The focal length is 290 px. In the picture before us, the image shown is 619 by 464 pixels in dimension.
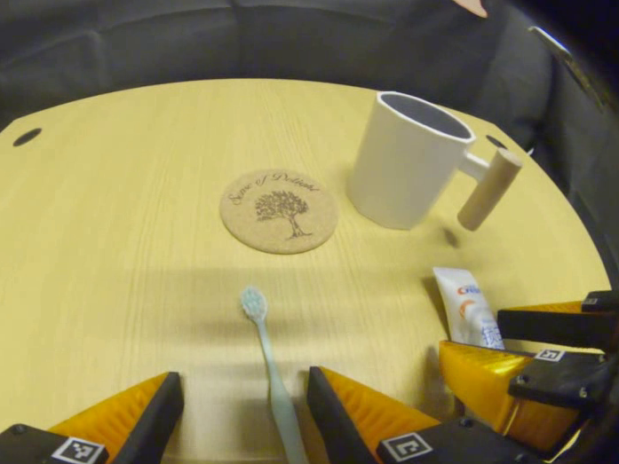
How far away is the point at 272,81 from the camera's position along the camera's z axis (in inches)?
20.23

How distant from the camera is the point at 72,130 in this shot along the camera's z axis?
1.036ft

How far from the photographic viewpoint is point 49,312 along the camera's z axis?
5.52 inches

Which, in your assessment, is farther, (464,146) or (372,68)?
(372,68)

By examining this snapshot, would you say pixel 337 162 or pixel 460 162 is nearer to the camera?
pixel 460 162

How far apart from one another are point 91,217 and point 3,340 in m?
0.16

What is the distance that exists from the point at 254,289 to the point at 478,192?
0.22 metres

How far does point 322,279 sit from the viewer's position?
8.38 inches

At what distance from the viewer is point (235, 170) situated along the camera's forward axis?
0.923 feet

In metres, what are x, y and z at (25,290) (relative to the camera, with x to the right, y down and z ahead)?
(-0.234, 0.050, 0.143)

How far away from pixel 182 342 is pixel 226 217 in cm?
12.2

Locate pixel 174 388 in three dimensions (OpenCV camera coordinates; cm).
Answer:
(-6.7, 9.4, 11.6)

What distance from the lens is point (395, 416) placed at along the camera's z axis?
0.307 ft

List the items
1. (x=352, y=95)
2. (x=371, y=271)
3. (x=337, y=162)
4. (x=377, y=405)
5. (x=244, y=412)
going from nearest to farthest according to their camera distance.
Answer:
(x=377, y=405), (x=244, y=412), (x=371, y=271), (x=337, y=162), (x=352, y=95)

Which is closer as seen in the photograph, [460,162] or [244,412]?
[244,412]

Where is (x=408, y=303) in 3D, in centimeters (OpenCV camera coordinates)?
(8.2, 6.2, 21.3)

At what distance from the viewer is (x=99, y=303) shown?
158 millimetres

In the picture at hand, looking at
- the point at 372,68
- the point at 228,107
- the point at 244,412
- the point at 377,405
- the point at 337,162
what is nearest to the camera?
the point at 377,405

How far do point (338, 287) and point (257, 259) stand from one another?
0.07 m

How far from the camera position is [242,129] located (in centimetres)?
34.4

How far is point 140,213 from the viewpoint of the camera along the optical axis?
0.729ft

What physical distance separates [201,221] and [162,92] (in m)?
0.40

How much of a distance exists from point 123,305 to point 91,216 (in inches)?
4.58
